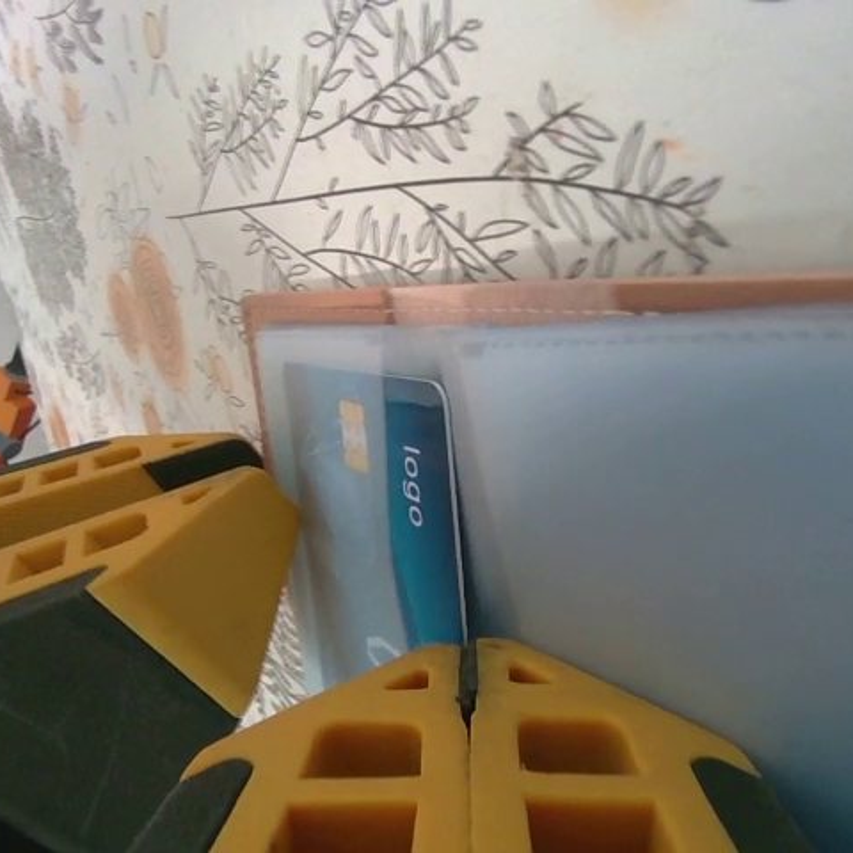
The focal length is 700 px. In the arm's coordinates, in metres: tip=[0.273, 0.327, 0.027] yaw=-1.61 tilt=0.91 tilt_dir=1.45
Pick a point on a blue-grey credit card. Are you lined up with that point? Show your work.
Blue-grey credit card: at (379, 578)
Going straight down, the gripper lands at: (541, 640)
Offset right in the picture ≈ -0.027 m
Offset up in the picture ≈ 0.000 m
Picture right, in the arm's axes = (cos(yaw), sin(yaw)) = (cos(-1.61), sin(-1.61)) = (-0.039, -0.999)
Picture up, in the arm's axes = (-sin(yaw), cos(yaw)) = (0.999, -0.039)
Move = offset right × picture right + offset up × picture up = -0.027 × (-0.039, -0.999) + 0.000 × (0.999, -0.039) = (0.001, 0.027) m
Goal = tip + move = (0.273, 0.327) + (0.001, 0.027) = (0.274, 0.354) m
Length of the move = √(0.001² + 0.027²) = 0.027 m
Lined up (within 0.02 m)? 0.027 ≥ 0.02, so no
